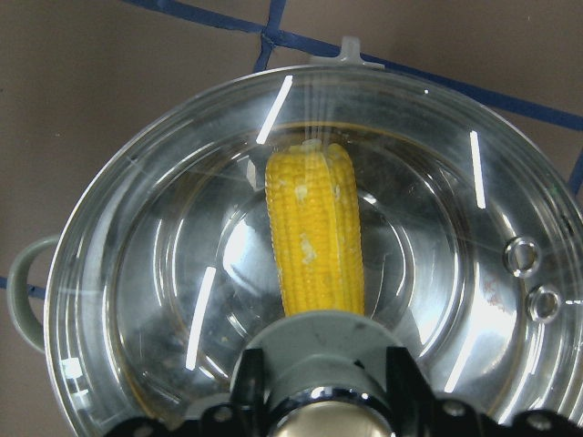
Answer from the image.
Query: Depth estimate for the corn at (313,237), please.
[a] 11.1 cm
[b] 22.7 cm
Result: b
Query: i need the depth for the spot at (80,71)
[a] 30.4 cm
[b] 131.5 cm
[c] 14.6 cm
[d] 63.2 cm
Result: a
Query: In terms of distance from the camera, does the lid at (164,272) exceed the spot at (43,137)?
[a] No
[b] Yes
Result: a
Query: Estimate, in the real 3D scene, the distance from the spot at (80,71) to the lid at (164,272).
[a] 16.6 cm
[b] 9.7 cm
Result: a
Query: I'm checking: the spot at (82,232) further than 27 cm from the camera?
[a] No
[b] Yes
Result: a
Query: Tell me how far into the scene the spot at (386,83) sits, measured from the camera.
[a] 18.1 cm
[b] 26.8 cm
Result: a
